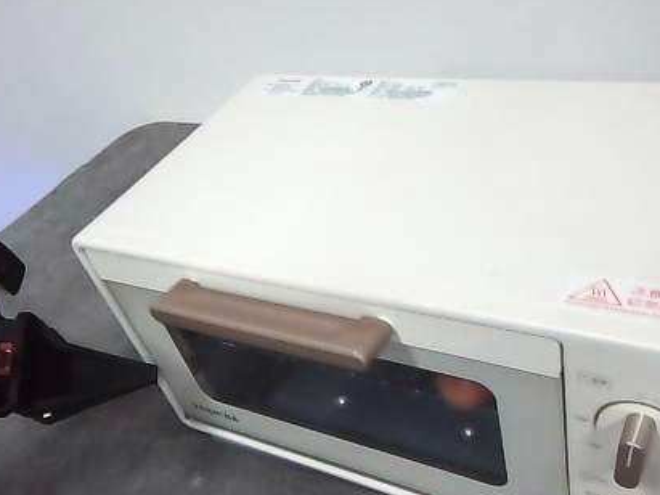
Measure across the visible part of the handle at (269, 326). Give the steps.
Actual size ≈ 2.3 cm
Edge pixels: (265, 348), (274, 304)
Size in the image = √((274 − 265)² + (348 − 304)²) = 45 px
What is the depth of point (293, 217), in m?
0.392
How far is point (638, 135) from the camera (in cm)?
37.3
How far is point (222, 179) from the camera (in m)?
0.438
